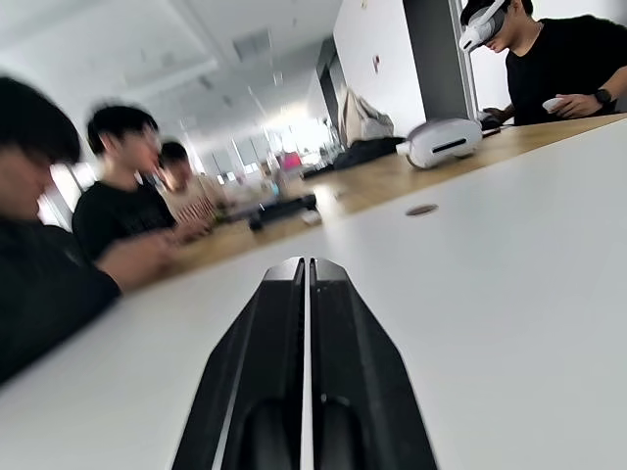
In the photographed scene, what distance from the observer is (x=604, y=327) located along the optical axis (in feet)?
0.562

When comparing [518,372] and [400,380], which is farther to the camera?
[518,372]

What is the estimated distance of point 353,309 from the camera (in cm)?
6.8

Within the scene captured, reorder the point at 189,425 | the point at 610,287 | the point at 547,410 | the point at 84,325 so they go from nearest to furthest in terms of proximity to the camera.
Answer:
1. the point at 189,425
2. the point at 547,410
3. the point at 610,287
4. the point at 84,325

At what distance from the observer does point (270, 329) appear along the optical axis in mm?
63

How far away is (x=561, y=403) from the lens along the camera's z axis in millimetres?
142

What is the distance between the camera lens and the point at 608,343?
0.161 m

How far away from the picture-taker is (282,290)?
7.4 cm

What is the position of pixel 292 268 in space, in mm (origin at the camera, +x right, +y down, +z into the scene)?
(-7, 4, 83)

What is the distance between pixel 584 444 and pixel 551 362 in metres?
0.048

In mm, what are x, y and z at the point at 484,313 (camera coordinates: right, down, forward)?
(122, 44, 216)

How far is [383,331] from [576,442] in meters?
0.132

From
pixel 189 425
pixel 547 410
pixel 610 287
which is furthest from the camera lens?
pixel 610 287

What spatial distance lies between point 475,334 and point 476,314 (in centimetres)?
2.2

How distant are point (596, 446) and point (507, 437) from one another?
0.033 m

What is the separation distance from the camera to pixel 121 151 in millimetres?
997

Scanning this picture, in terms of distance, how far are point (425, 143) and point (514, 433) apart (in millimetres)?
709

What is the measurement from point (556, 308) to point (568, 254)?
2.98 inches

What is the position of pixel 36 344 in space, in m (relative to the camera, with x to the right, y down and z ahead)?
(-0.411, 0.134, 0.432)

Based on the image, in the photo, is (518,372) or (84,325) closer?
(518,372)

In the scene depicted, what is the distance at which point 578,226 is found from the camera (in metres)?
0.276

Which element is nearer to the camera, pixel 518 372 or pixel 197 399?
pixel 197 399

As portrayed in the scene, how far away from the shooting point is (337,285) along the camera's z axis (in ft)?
0.246
